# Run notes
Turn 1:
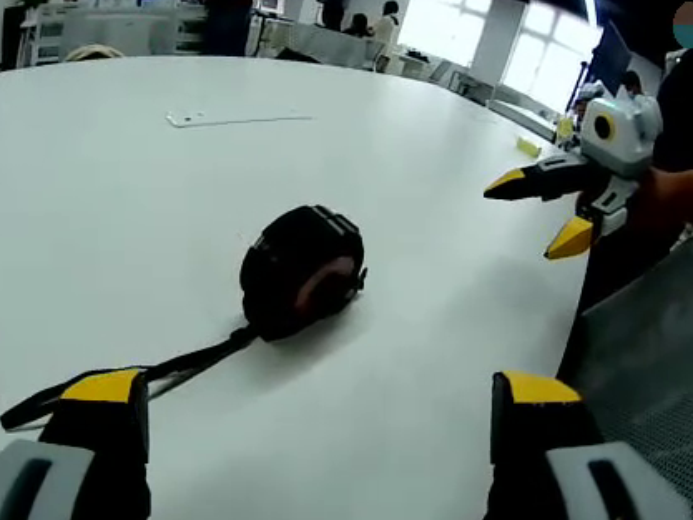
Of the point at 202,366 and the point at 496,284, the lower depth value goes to the point at 202,366.
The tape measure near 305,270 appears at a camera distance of 206 millimeters.
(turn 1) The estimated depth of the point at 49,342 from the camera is 165 millimeters.
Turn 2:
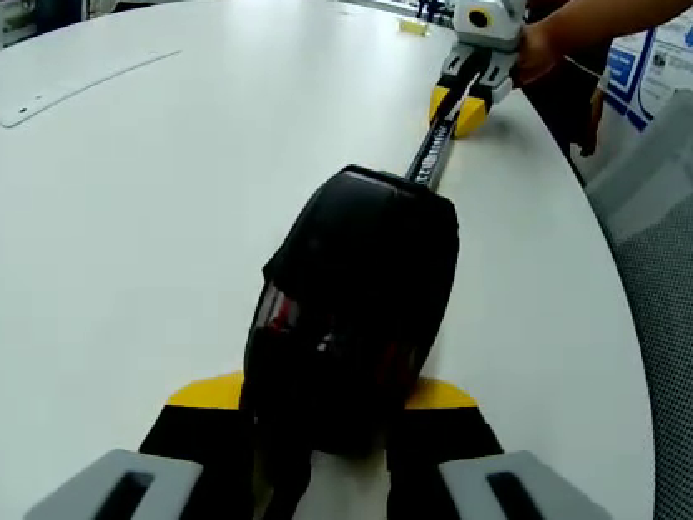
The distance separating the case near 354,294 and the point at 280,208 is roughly 142 millimeters.
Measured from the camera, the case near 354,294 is 73 millimeters away.
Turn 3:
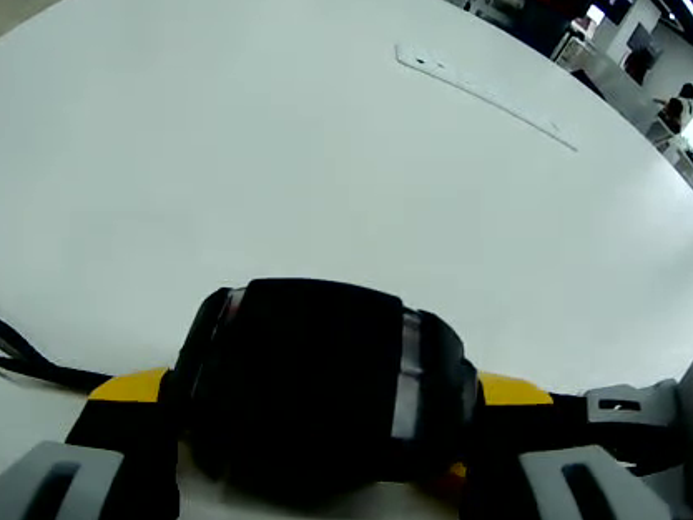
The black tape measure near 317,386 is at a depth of 66 millimeters.
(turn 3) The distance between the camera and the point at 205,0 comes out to 307 millimeters.
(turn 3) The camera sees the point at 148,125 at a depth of 184 millimeters.
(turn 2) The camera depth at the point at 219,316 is 146 millimeters.
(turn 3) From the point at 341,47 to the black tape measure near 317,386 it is 360 millimeters.
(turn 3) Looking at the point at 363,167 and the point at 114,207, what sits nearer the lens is the point at 114,207.
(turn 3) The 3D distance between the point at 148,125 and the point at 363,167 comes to 145 millimeters.
